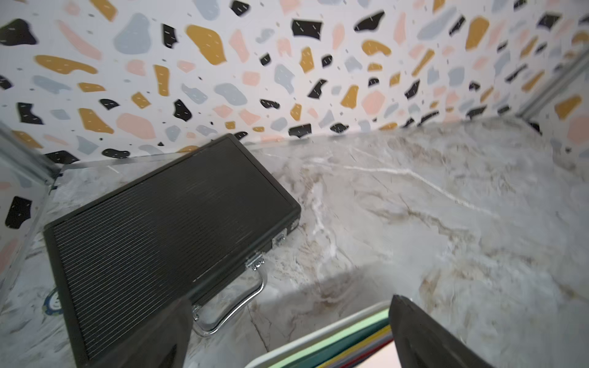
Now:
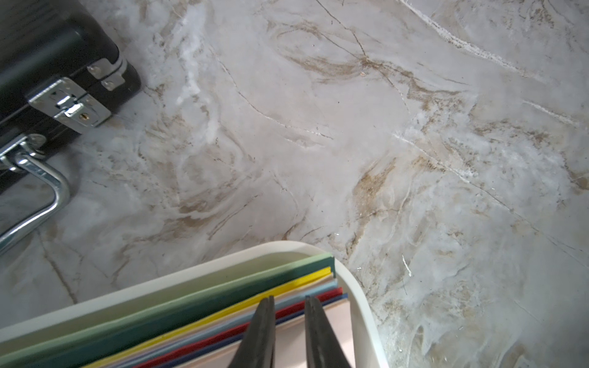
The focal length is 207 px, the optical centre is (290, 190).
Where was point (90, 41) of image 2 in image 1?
[298, 213]
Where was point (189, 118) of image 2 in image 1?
[320, 242]
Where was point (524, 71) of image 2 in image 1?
[505, 218]
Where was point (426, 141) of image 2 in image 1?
[456, 260]
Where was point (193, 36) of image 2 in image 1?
[317, 198]
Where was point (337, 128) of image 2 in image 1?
[401, 250]
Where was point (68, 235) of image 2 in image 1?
[263, 308]
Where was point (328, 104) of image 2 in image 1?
[394, 236]
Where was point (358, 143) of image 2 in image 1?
[415, 260]
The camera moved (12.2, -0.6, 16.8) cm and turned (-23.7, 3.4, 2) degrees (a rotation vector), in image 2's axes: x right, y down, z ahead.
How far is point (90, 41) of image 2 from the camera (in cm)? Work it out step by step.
Match in image 1: (298, 213)
Lens distortion: small, but non-square pixels can throw off triangulation
Depth by eye: about 13.4 cm
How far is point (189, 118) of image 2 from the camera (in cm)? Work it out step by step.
Match in image 1: (320, 242)
Lens distortion: small
Without the rotation = (320, 242) rotated by (23.7, -3.4, -2) degrees = (307, 154)
Shift in x = 307 - 189 = 118 px
Pixels from centre = 307 - 290 = 17 px
Depth = (focal length * move right - pixels from centre * move ahead) / shift = (207 * 12.2 - 17 * 16.8) / 118 = (2525.4 - 285.6) / 118 = 2239.8 / 118 = 19.0 cm
